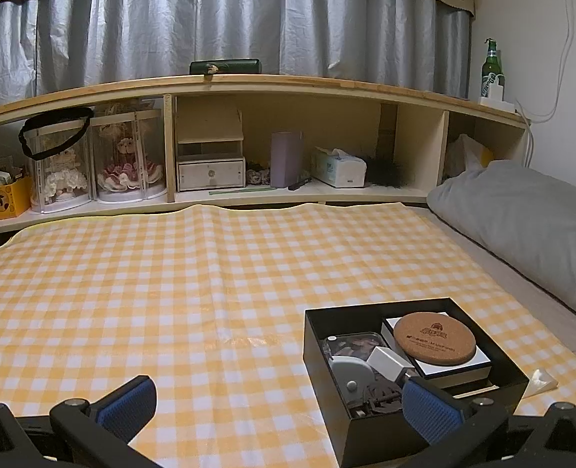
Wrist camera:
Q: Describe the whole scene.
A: A bed with a yellow and white checked cover has an open black box of items on it. Behind it is a wooden shelf unit holding various things, with grey curtains above. Two blue-padded gripper fingers show at the bottom of the view.
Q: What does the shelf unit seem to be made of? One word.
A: Wood
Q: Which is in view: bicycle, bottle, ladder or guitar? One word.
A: Bottle
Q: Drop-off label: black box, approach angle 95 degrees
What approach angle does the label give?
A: The label gives an approach angle of 95 degrees.
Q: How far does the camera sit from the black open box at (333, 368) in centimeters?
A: approx. 34.3 cm
